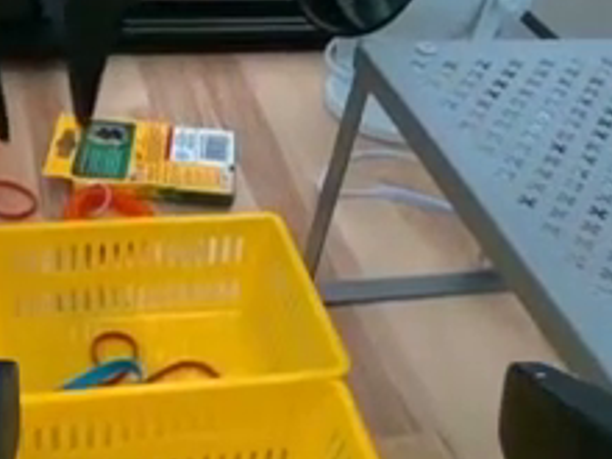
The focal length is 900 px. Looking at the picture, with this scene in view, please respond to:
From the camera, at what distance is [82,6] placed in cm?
41.1

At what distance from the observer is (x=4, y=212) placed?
1.672 ft

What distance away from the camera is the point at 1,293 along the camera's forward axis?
42.4cm

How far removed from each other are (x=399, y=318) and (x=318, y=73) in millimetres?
271

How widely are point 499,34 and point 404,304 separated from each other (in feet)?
0.689

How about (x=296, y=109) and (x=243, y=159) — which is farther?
(x=296, y=109)

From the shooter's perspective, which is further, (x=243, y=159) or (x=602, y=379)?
(x=243, y=159)

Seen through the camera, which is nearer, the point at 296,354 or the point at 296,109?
the point at 296,354

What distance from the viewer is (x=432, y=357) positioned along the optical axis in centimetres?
48.8

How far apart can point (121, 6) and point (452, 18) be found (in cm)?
24.0

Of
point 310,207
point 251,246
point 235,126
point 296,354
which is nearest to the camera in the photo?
point 296,354

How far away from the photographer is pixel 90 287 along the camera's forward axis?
0.445 metres

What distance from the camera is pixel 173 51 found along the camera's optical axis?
2.296 ft

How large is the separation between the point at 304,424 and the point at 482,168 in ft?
0.422

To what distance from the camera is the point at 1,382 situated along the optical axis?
95 mm

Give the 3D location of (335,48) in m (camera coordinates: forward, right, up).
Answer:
(0.711, 0.020, 0.139)

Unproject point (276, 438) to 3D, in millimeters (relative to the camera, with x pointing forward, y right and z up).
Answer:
(386, -13, -89)

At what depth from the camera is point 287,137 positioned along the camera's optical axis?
2.072ft

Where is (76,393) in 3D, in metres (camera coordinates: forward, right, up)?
(0.344, -0.090, -0.064)

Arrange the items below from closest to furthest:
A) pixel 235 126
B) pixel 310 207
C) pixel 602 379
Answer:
pixel 602 379 → pixel 310 207 → pixel 235 126

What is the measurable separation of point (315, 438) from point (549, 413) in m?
0.297

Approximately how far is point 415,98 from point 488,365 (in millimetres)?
175

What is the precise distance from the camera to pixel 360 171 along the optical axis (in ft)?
2.018
